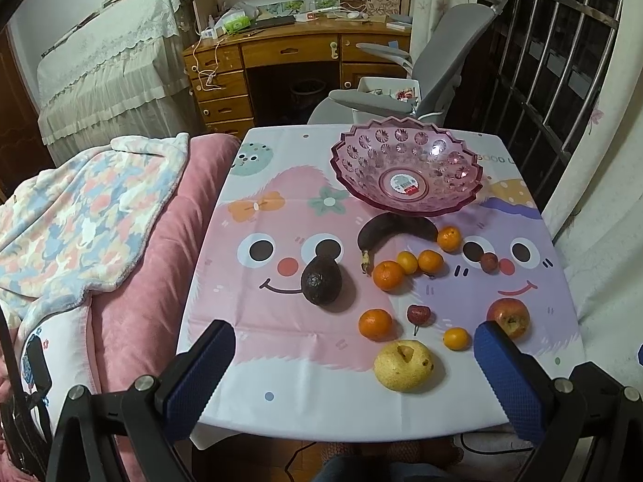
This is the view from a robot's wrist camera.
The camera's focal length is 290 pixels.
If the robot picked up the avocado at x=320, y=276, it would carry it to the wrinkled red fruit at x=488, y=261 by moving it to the right in the frame.
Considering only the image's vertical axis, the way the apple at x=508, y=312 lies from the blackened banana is down.
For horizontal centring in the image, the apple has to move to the left.
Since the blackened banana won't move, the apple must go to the left in the image to meet it.
